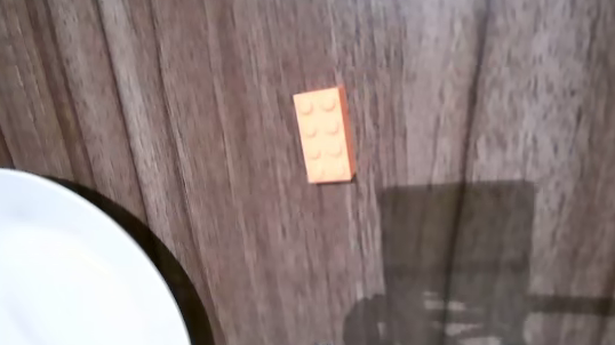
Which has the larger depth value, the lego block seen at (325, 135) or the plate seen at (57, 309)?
the plate
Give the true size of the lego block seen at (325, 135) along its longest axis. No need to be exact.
approximately 3 cm
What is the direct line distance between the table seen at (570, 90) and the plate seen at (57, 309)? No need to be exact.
approximately 28 cm
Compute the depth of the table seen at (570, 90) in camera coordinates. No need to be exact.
approximately 13 cm
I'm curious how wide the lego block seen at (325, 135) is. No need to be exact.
approximately 2 cm
